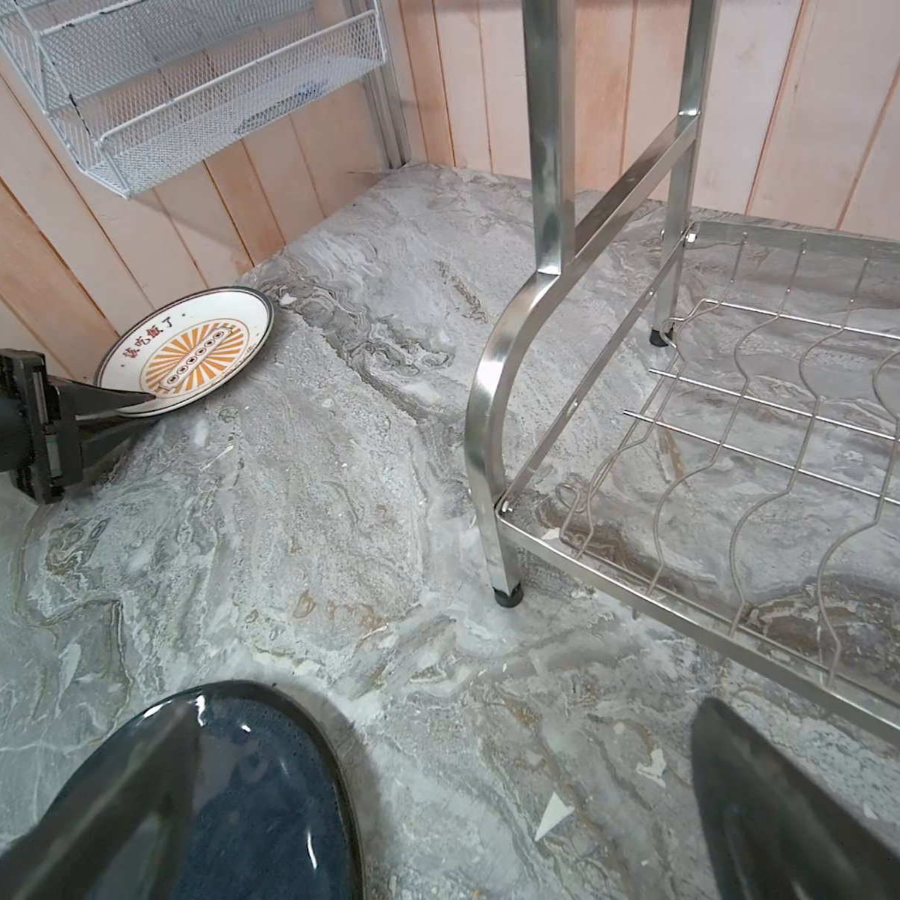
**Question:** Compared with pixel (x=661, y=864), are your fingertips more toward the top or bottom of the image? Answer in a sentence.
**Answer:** The fingertips are nearer the top of the image than pixel (x=661, y=864).

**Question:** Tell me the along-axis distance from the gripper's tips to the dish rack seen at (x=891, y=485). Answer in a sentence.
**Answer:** Ignoring sideways offset, the dish rack seen at (x=891, y=485) is ahead of the fingertips along the tool axis by 176 mm.

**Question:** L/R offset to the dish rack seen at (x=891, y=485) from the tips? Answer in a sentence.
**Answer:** To be in line with the dish rack seen at (x=891, y=485), the fingertips should slide 253 mm to the right.

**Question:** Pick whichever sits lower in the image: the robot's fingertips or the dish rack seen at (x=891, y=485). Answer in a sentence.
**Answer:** The robot's fingertips are lower in the image.

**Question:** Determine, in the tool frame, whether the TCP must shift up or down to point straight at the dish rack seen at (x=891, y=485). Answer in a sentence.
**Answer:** For pointing at the dish rack seen at (x=891, y=485), the required vertical shift in the gripper's frame is down.

